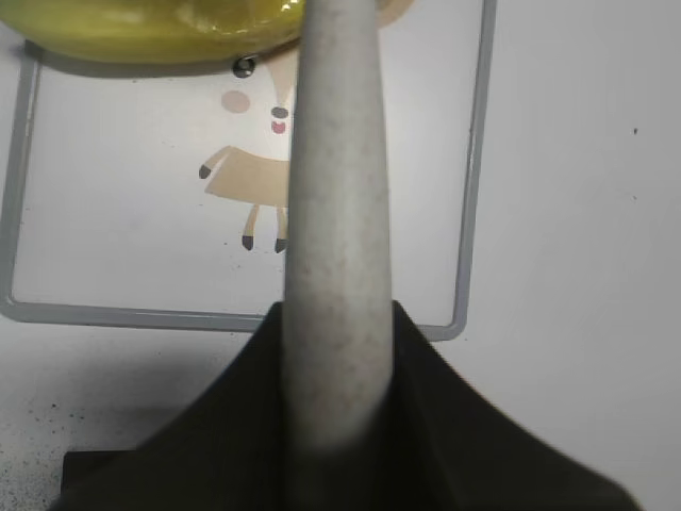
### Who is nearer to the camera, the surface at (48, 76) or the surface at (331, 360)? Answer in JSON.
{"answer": "surface at (331, 360)"}

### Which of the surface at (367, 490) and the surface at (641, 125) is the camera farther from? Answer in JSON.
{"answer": "surface at (641, 125)"}

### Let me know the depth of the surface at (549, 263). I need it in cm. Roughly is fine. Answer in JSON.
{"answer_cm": 29}

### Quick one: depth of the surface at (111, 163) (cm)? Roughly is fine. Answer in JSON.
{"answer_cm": 24}

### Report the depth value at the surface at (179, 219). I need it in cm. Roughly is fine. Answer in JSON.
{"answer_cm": 24}

